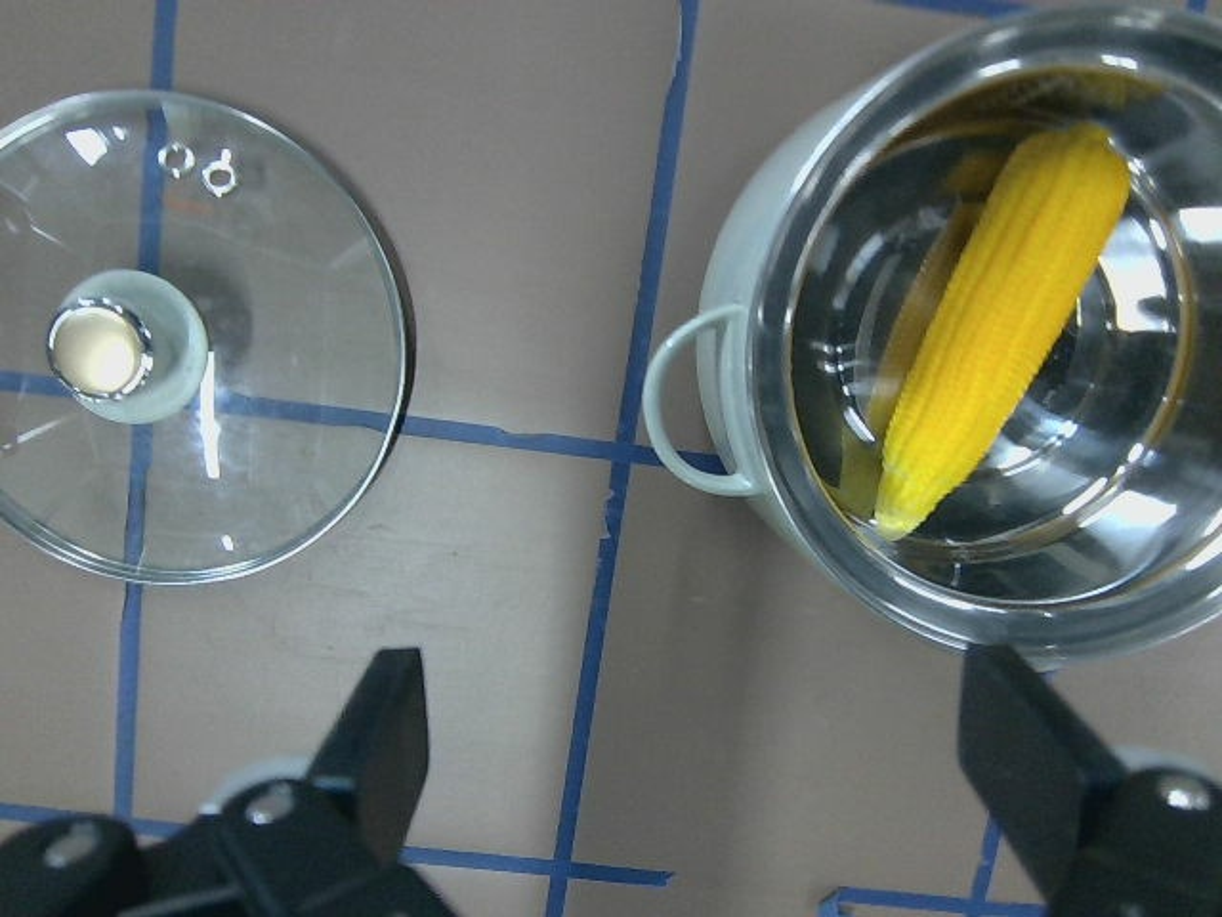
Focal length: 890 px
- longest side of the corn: 0.192 metres.
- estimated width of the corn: 0.049 metres.
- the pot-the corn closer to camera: The pot.
